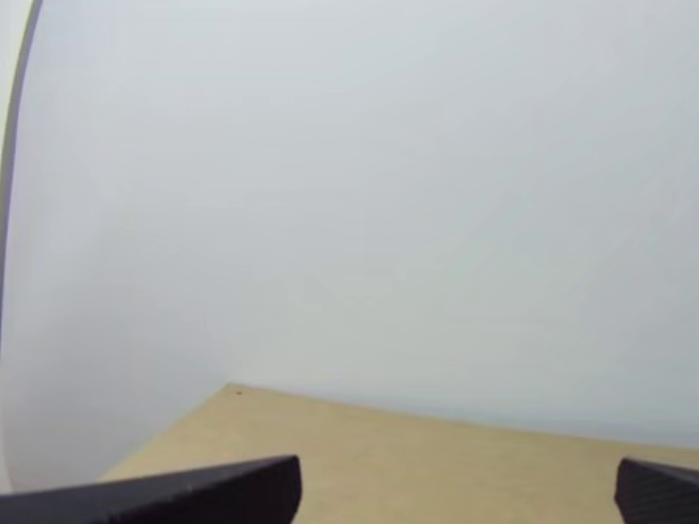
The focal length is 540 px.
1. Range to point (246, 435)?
472 mm
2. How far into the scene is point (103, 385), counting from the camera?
645 mm
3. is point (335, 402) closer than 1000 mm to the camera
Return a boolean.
True
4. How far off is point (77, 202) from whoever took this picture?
640 mm
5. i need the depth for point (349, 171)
566 mm
